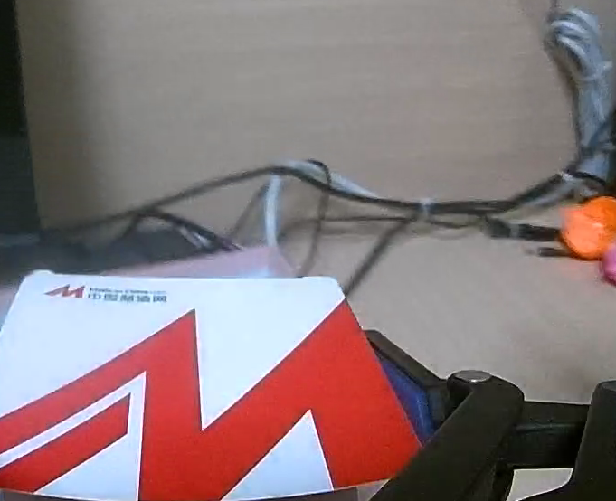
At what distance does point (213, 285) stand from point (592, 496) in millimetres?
104

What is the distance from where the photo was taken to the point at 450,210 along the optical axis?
1.874 feet

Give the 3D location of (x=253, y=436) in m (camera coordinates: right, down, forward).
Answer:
(-0.009, 0.032, 0.115)

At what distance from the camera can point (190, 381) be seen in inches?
4.96

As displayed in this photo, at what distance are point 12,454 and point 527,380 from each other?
1.256 feet

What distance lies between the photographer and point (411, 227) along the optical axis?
59.9 cm

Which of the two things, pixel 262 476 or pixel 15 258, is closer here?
pixel 262 476

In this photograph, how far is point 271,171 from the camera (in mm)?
468

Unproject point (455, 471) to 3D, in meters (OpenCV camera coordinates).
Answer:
(0.019, 0.028, 0.082)

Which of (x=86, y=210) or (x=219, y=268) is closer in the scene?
(x=219, y=268)

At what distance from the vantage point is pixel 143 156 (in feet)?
1.615

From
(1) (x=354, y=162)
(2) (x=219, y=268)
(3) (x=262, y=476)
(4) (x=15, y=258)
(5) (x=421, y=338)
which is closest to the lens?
(3) (x=262, y=476)

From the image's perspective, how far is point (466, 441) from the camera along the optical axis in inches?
3.52

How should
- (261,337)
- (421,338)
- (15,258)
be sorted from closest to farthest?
(261,337) → (15,258) → (421,338)

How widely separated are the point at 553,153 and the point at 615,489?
603 millimetres

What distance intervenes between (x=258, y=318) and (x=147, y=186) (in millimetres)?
380

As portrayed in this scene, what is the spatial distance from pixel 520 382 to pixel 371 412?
0.333 metres

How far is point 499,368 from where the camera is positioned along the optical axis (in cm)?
43.7

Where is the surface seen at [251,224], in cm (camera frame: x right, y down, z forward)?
(-4.5, -2.1, 54.2)

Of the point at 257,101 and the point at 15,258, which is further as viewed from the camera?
the point at 257,101

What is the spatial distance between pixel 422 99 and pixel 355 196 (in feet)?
0.367

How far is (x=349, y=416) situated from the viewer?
0.121 m

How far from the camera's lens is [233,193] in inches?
20.78
